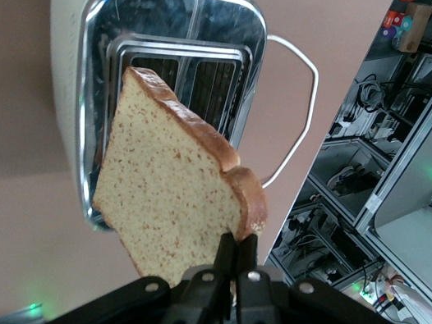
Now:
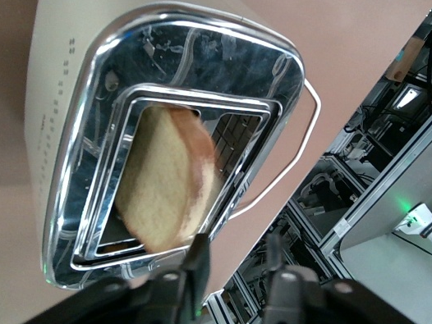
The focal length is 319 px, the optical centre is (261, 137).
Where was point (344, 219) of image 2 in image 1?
[374, 194]
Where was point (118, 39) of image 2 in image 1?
[101, 2]
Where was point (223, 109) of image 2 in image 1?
[198, 57]
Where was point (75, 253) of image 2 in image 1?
hidden
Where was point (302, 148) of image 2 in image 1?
[309, 119]
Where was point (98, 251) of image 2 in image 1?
hidden
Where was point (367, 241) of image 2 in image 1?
[404, 216]
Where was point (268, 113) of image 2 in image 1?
[240, 60]
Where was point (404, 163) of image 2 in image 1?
[424, 129]
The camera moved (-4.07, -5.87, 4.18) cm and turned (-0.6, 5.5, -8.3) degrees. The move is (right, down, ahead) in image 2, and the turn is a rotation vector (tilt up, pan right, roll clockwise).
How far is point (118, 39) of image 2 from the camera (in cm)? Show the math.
Match in image 1: (101, 2)
Lens distortion: small
Corrected for the turn = (101, 2) rotated by (0.6, -5.5, 8.3) degrees = (83, -34)
Shift in y = -34 - 39 = -73 px
Pixels from centre = -34 - 137 = -171 px
Depth = (focal length * move down - pixels from centre * move ahead) / shift = (319 * (-5.87) - (-171) * 4.18) / (-73) = (-1872.53 - (-714.78)) / (-73) = -1157.75 / (-73) = 15.9 cm
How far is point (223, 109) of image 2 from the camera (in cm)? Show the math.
Match in image 1: (198, 57)
Lens distortion: small
Corrected for the turn = (198, 57) rotated by (0.6, -5.5, 8.3) degrees = (178, 41)
Shift in y = 41 - 109 = -68 px
Pixels from centre = 41 - 137 = -96 px
Depth = (focal length * move down - pixels from centre * move ahead) / shift = (319 * (-5.87) - (-96) * 4.18) / (-68) = (-1872.53 - (-401.28)) / (-68) = -1471.25 / (-68) = 21.6 cm
